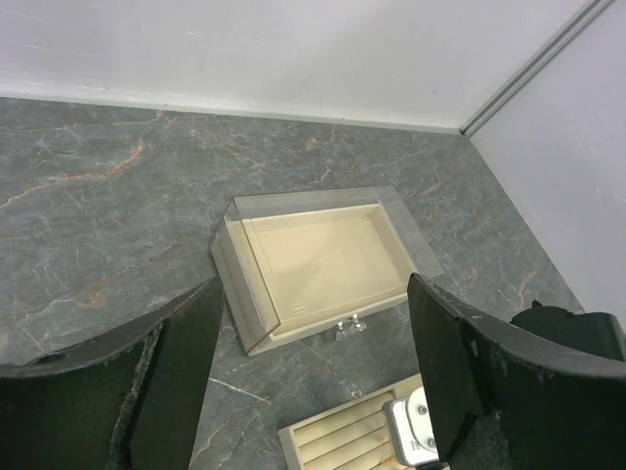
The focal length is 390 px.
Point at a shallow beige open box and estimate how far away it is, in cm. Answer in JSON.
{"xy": [249, 284], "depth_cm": 37.1}
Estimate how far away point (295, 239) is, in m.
0.467
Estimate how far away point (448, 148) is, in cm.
86.7
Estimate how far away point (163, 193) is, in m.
0.465
